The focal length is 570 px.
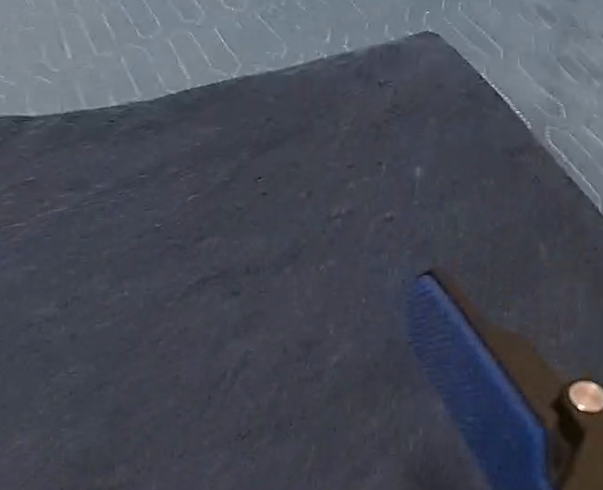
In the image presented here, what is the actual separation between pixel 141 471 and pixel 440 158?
187 mm

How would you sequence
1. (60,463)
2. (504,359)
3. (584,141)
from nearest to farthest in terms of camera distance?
1. (504,359)
2. (60,463)
3. (584,141)

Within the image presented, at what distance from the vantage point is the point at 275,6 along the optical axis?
1.371 ft

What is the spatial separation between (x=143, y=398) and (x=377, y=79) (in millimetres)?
193

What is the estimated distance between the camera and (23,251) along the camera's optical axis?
0.239m

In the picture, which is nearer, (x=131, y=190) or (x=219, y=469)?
(x=219, y=469)

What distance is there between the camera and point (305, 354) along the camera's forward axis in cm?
21.9

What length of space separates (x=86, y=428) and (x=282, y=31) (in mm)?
308

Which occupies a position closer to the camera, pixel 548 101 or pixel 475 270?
pixel 475 270

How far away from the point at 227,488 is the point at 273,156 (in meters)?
0.151

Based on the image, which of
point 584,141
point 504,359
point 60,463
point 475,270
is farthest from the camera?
point 584,141

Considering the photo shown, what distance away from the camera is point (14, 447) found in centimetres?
19.4

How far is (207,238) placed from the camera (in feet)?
0.807

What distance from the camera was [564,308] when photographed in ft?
0.741

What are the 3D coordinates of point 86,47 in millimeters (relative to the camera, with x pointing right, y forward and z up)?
(-157, 383, 144)

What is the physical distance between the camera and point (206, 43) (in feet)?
1.272

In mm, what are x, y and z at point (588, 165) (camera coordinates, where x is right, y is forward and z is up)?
(183, 330, 40)

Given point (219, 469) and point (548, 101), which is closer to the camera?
point (219, 469)

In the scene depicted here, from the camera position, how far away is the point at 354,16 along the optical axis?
1.355ft

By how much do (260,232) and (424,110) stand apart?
0.107 metres

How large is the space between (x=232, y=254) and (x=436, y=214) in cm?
9.0

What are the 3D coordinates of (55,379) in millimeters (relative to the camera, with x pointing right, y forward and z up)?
(-94, 209, -57)

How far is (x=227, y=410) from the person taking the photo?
0.207 metres
